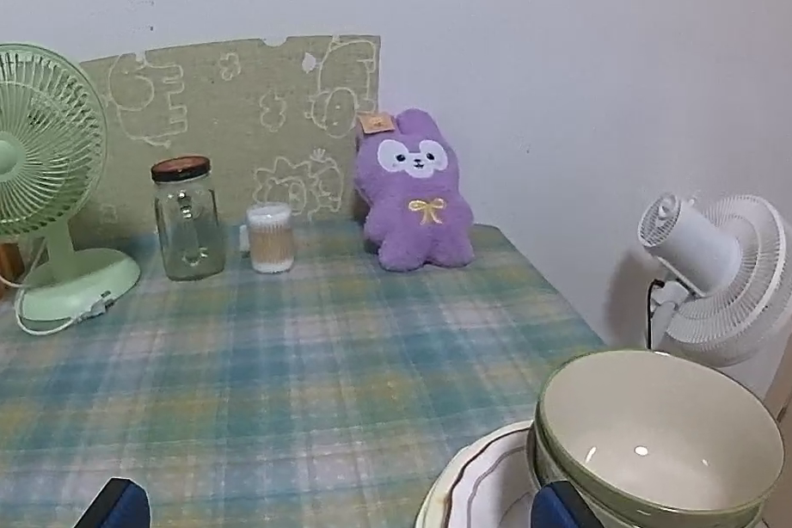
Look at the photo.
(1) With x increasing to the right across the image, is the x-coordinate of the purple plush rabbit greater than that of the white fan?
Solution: No.
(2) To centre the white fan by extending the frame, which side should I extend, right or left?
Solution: Right.
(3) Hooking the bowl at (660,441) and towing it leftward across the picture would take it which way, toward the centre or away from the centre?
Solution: Toward the centre.
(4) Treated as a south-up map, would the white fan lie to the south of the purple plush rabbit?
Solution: No.
